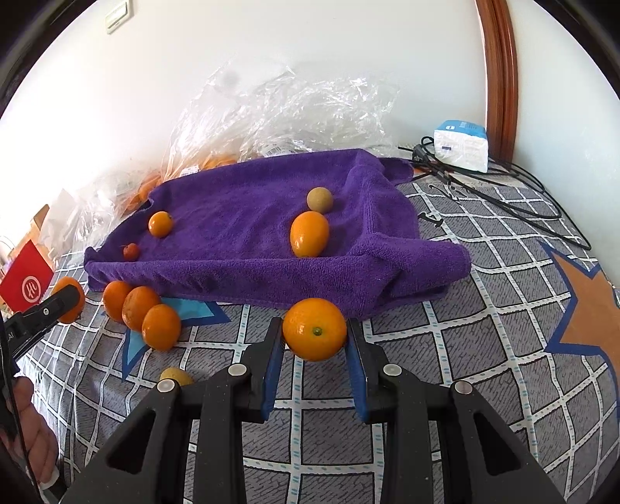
| larger camera distance the oval kumquat at (309, 234) or the small orange kumquat at (315, 328) | The oval kumquat |
| viewer distance to the yellowish fruit at (176, 375) | 5 inches |
| the blue-white box at (461, 145) range from camera | 11 inches |
| the tan round fruit at (320, 200) distance to camera | 9 inches |
| the small red fruit at (131, 251) distance from viewpoint | 9 inches |
| the orange citrus at (160, 223) depth estimate | 10 inches |
